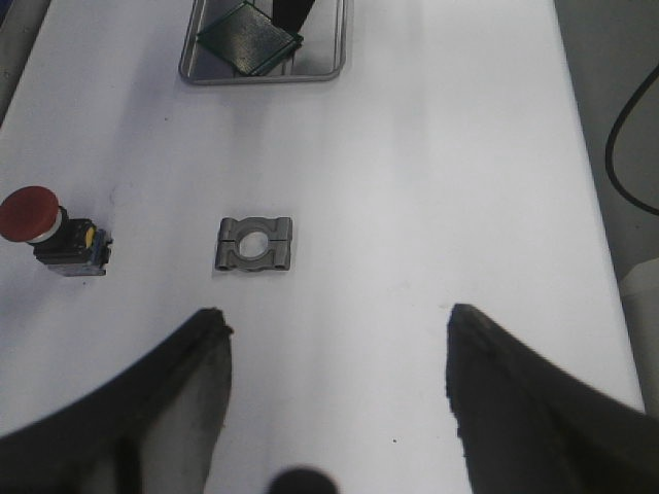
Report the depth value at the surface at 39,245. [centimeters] Approx. 32.5 cm.
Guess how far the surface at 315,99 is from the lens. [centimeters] Approx. 42.4 cm.
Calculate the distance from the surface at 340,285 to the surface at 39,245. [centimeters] Approx. 19.5 cm.
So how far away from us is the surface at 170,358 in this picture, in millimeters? Approx. 87 mm.
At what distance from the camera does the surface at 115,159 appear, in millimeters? Approx. 415 mm.
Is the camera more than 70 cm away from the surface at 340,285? No.
